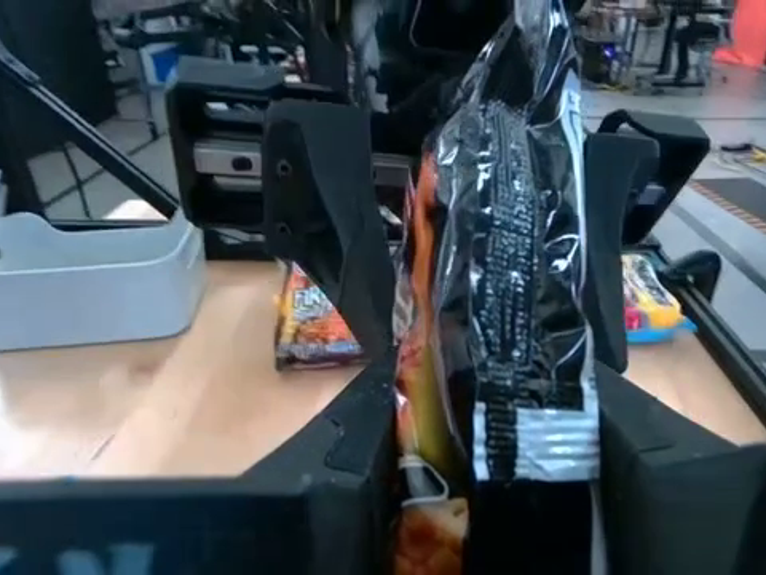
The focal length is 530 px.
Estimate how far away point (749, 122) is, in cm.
406.7
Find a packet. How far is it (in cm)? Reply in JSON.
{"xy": [498, 414], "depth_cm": 7.3}
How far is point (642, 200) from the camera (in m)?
0.20
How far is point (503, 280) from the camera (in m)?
0.08
